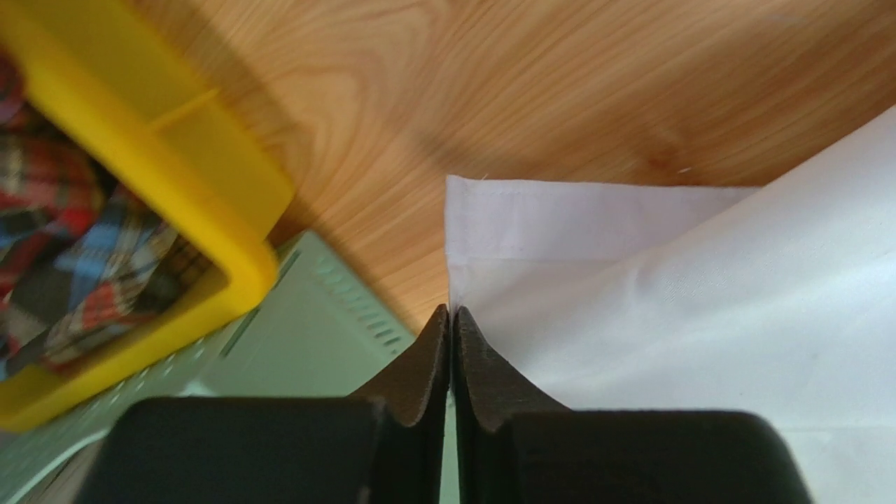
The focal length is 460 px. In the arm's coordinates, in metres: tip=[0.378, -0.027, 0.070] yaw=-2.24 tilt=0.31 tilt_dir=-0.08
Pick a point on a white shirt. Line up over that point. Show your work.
White shirt: at (737, 316)
Spot straight below the gripper: (474, 233)
Error right in the picture ≈ 0.110 m
Error up in the picture ≈ -0.024 m
Picture right, in the arm's axes = (cos(yaw), sin(yaw)) = (cos(-2.24), sin(-2.24)) = (-0.620, -0.784)
Picture up, in the arm's axes = (-sin(yaw), cos(yaw)) = (0.784, -0.620)
Move = error right · picture right + error up · picture up = 0.110 · (-0.620, -0.784) + (-0.024) · (0.784, -0.620) = (-0.087, -0.071) m
Goal = tip + move = (0.378, -0.027) + (-0.087, -0.071) = (0.291, -0.098) m
Distance to move = √((-0.087)² + (-0.071)²) = 0.112 m
Lined up to begin with (within 0.02 m)? 0.112 ≥ 0.02, so no
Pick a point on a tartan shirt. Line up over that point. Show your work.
Tartan shirt: at (47, 253)
Spot straight below the gripper: (474, 233)
Error right in the picture ≈ -0.151 m
Error up in the picture ≈ 0.007 m, after correcting for the viewing angle (in raw pixels, the point is below the landing spot)
Picture right, in the arm's axes = (cos(yaw), sin(yaw)) = (cos(-2.24), sin(-2.24)) = (-0.620, -0.784)
Picture up, in the arm's axes = (-sin(yaw), cos(yaw)) = (0.784, -0.620)
Move = error right · picture right + error up · picture up = -0.151 · (-0.620, -0.784) + 0.007 · (0.784, -0.620) = (0.099, 0.114) m
Goal = tip + move = (0.378, -0.027) + (0.099, 0.114) = (0.477, 0.087) m
Distance to move = √(0.099² + 0.114²) = 0.151 m
Lined up to begin with (within 0.02 m)? 0.151 ≥ 0.02, so no
